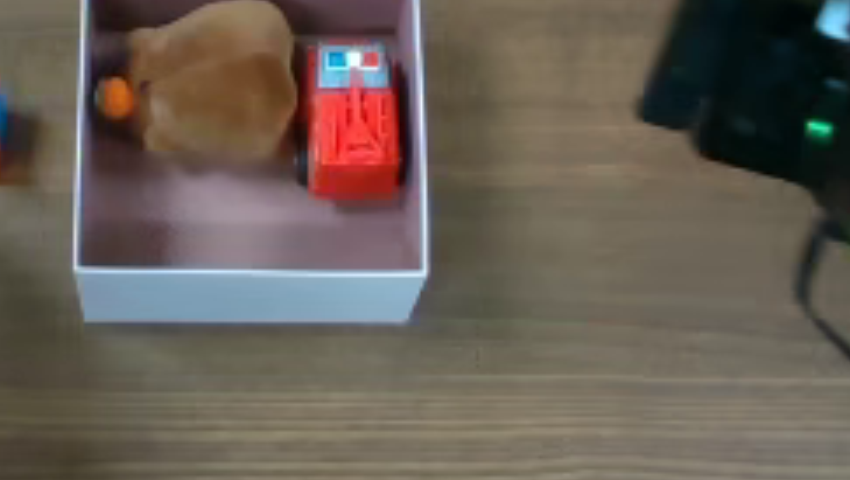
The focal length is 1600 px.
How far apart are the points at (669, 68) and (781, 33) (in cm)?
4.3
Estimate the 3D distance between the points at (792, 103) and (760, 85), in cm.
1.3
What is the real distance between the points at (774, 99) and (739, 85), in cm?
1.4
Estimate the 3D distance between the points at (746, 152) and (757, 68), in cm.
3.2
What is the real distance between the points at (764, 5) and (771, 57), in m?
0.020
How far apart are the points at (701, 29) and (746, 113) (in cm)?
3.6
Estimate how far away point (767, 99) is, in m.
0.575
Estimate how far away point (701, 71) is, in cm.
59.3
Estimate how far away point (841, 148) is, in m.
0.518
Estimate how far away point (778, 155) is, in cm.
58.4
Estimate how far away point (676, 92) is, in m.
0.604
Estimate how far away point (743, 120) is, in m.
0.579
